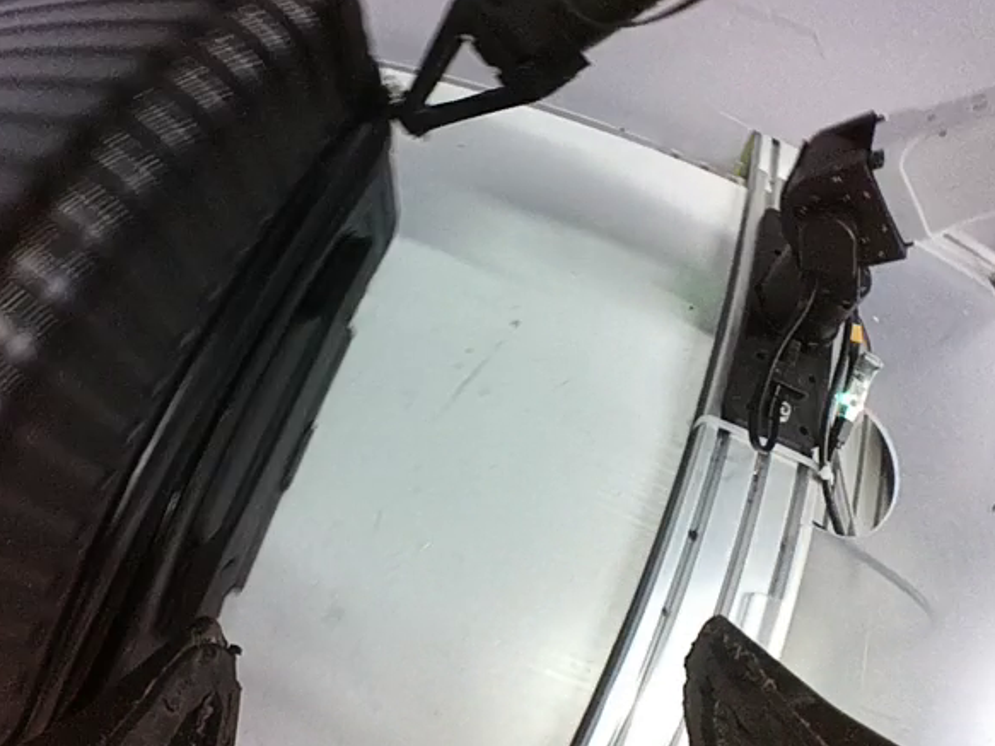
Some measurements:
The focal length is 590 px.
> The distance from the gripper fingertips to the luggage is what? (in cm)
16.0
